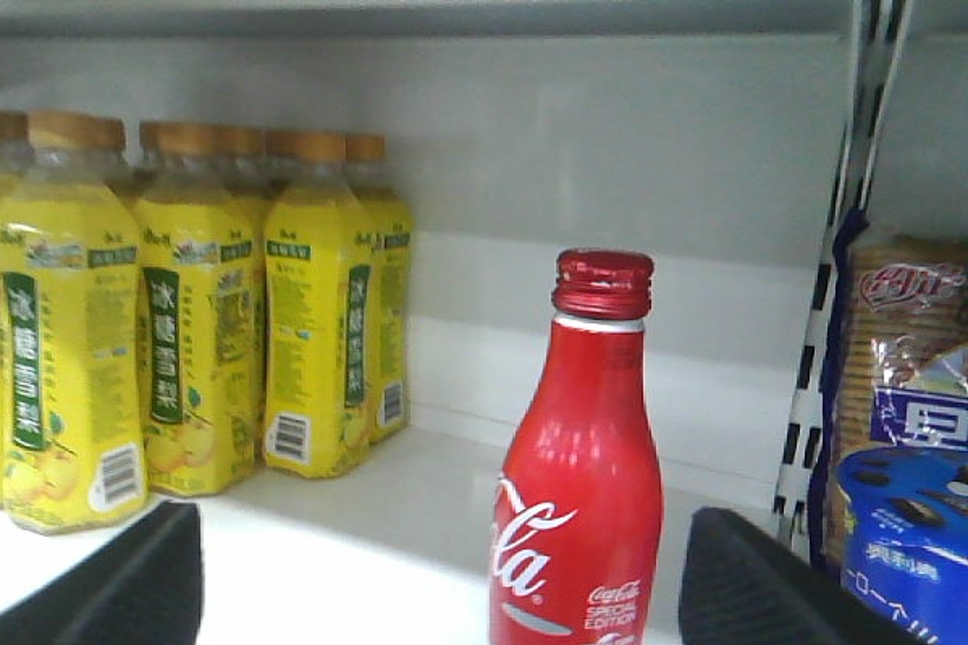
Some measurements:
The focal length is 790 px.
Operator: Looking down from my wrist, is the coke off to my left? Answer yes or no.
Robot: No
